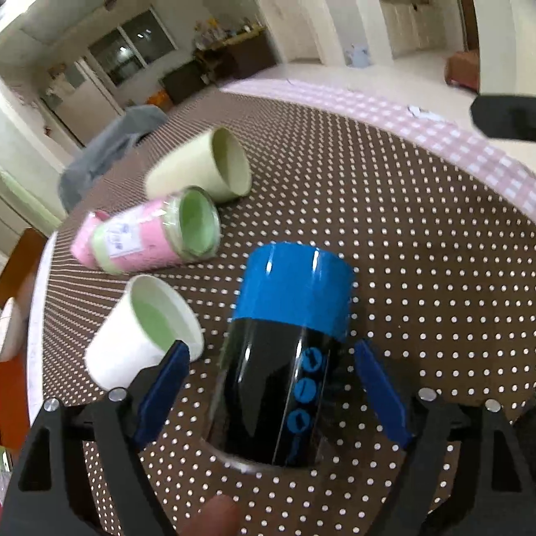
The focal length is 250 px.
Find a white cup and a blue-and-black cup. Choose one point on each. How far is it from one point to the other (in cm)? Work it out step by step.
White cup: pixel (140, 333), depth ≈ 13.3 cm
Blue-and-black cup: pixel (285, 354), depth ≈ 10.1 cm
Gap across the image ≈ 8.2 cm
Depth gap = 13.3 - 10.1 = 3.2 cm
Total distance = √(gap across the image² + depth gap²) = √(8.2² + 3.2²) = 8.8 cm
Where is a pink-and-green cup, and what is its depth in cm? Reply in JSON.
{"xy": [158, 234], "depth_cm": 18.8}
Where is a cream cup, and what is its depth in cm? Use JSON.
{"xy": [201, 169], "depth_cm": 20.6}
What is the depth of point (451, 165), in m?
0.184
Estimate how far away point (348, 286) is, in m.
0.126
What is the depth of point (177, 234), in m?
0.186
